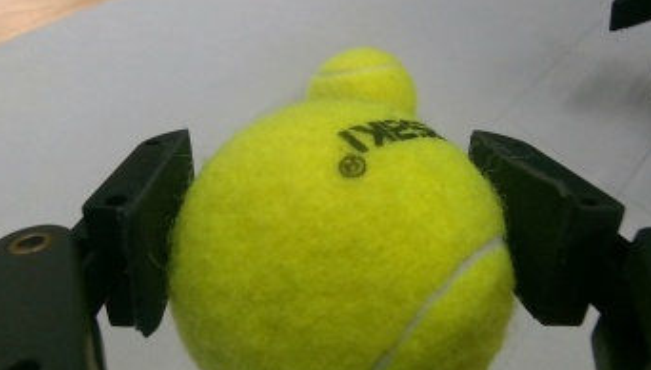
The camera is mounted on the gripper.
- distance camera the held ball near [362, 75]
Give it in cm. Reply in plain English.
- 22.9 centimeters, roughly.
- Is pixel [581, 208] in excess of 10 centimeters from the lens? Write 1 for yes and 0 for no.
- 0
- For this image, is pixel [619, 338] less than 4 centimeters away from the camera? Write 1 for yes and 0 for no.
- 0
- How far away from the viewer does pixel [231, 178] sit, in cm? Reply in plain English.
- Looks like 7.7 centimeters.
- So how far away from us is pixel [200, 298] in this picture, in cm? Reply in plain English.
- It's 7.4 centimeters away.
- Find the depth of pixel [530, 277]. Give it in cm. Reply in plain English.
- Close to 8.9 centimeters.
